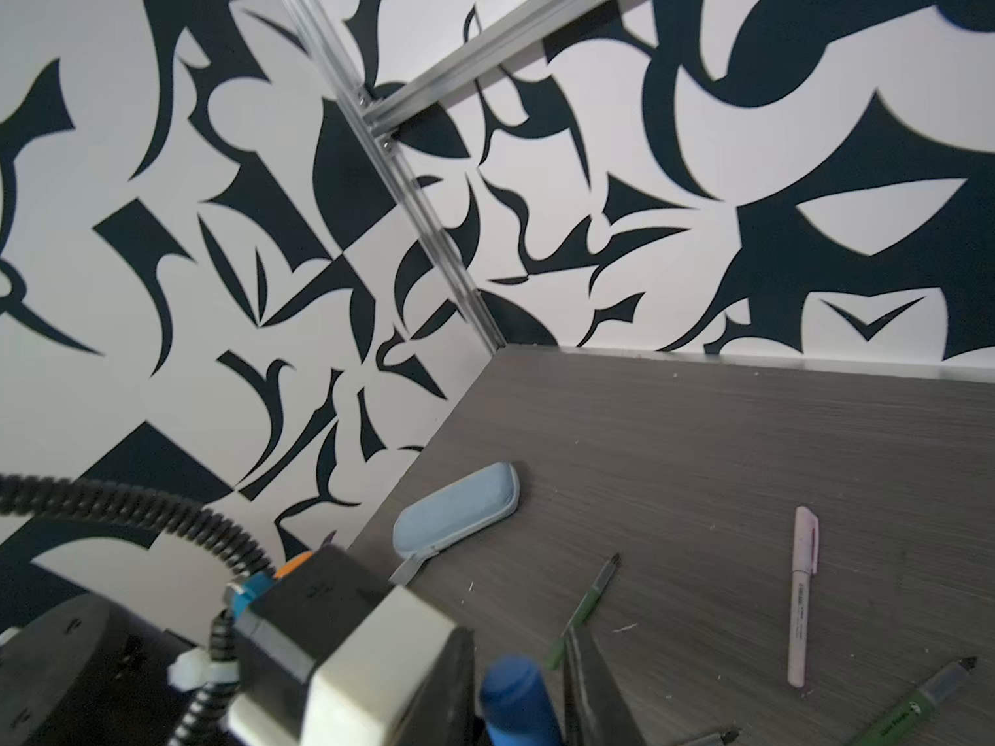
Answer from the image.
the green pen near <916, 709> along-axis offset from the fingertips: 10.9 cm.
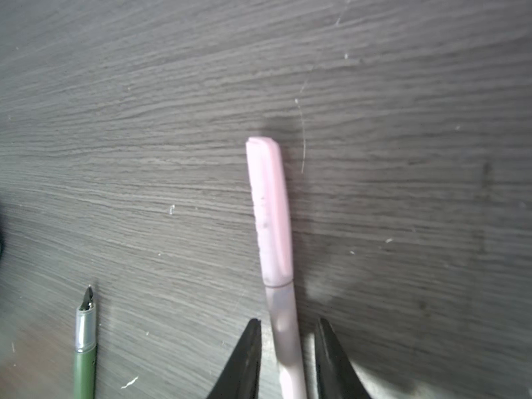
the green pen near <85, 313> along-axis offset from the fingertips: 4.4 cm.
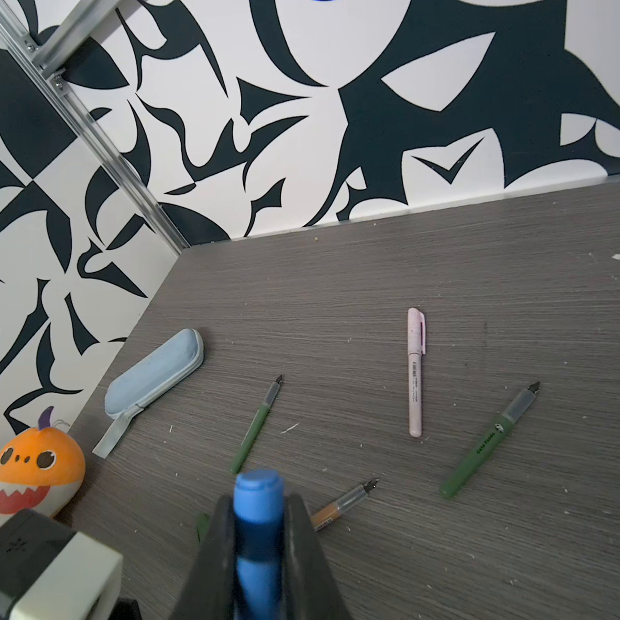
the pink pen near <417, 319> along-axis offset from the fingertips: 28.2 cm.
